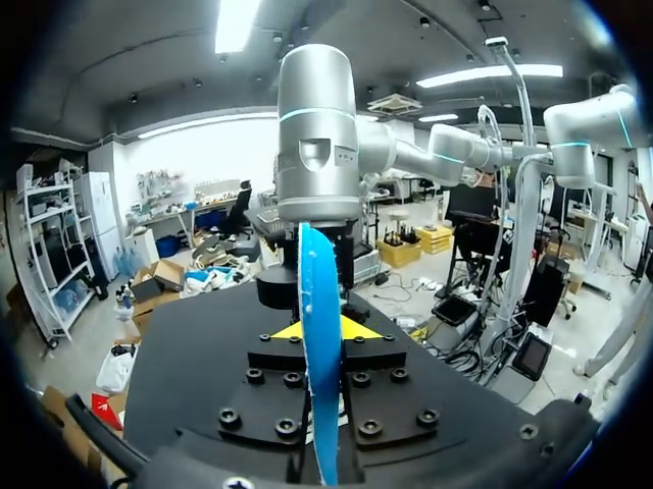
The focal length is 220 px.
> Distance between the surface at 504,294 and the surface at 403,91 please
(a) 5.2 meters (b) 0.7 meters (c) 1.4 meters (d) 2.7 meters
(a)
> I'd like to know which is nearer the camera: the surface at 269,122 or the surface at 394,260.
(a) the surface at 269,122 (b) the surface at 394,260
(b)
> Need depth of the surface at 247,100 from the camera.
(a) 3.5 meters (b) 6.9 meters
(a)
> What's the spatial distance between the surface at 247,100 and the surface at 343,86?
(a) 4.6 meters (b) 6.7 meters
(a)
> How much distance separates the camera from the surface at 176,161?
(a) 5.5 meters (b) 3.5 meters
(b)
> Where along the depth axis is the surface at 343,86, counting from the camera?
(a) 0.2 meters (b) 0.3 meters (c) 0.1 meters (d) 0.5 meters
(a)
